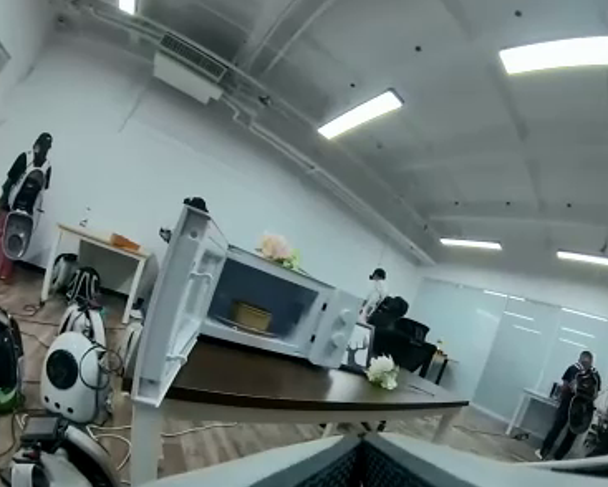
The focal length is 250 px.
> Which one is more distant from the lens: the spot at [327, 204] or the spot at [267, 139]?
spot at [327, 204]
> Range to the spot at [299, 229], in m? Just the number.
4.41
> The spot at [327, 204] to the spot at [191, 192], how far, in m? Just the number.
2.24
> Which of these two is further from the camera: the spot at [219, 360], the spot at [254, 110]?
spot at [254, 110]
> How far is it from the spot at [267, 139] over to the spot at [299, 229], in m? Just the number.
1.49
> Given the spot at [312, 388] and the spot at [191, 192], return the one closer to the camera.
spot at [312, 388]
> Q: distance between the spot at [254, 110] and the spot at [312, 388], in m? Just the number.
3.92
